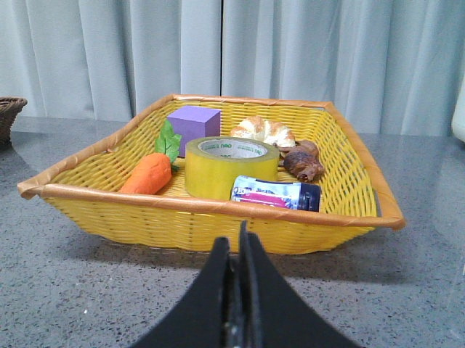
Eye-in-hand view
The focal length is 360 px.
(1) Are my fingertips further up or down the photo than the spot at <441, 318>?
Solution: The fingertips are further up in the photo.
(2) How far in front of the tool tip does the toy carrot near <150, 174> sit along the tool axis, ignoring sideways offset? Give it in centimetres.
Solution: 26.6 cm from the fingertips.
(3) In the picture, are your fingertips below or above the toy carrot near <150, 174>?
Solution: The fingertips appear below the toy carrot near <150, 174> in the picture.
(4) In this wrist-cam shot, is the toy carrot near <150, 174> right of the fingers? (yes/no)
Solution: No
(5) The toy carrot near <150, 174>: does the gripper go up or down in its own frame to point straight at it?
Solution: Move down.
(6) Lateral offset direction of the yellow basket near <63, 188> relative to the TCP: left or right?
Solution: Left for the yellow basket near <63, 188>.
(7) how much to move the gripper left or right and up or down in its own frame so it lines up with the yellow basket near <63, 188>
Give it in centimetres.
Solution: It's 12.8 cm left and 4.0 cm down.
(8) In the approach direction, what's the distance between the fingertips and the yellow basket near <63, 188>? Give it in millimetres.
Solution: Around 147 mm forward.
